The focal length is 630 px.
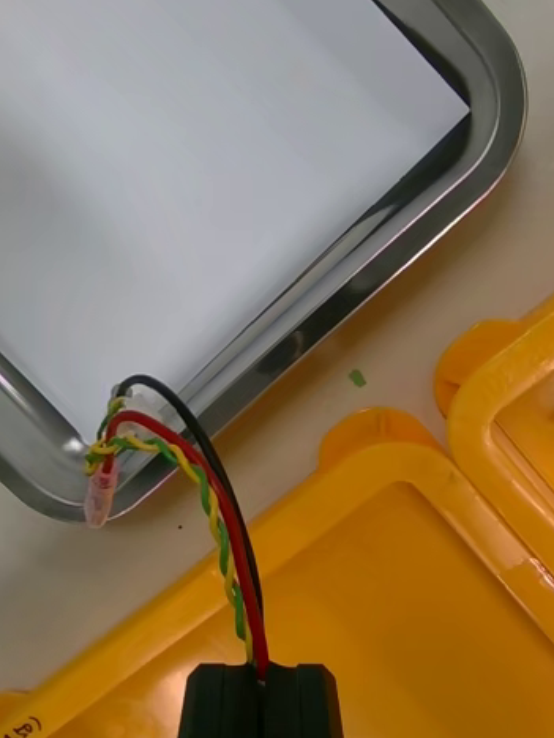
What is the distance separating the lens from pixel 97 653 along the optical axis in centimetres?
24.0

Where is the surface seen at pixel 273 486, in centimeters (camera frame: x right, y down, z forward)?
(-0.1, 5.5, 28.9)

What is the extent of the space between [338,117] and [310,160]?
0.02 metres

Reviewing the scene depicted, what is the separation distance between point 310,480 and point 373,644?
12.7cm

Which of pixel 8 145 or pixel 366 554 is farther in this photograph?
pixel 366 554

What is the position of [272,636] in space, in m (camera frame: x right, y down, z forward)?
(-0.002, 0.133, 0.306)

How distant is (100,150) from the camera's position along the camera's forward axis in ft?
0.83

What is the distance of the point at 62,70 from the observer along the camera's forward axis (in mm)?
247

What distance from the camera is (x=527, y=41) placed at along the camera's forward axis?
9.40 inches

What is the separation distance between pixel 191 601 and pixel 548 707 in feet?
0.66

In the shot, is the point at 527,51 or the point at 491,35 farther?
the point at 527,51

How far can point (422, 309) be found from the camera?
10.46 inches

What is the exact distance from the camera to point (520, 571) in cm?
22.0

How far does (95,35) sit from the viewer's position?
0.797 feet

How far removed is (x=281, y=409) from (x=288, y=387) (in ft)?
0.04

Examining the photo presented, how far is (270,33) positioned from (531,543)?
211 millimetres

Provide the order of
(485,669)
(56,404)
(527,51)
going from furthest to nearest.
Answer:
(485,669) > (56,404) > (527,51)

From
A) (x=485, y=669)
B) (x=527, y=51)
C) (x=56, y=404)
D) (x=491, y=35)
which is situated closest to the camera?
(x=491, y=35)

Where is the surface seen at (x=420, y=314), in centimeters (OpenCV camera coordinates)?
(6.1, -2.3, 26.6)

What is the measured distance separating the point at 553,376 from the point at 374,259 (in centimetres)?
10.0

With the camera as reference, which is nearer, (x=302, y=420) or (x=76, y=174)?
(x=76, y=174)

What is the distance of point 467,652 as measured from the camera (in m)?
0.30

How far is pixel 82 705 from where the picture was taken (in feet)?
0.80
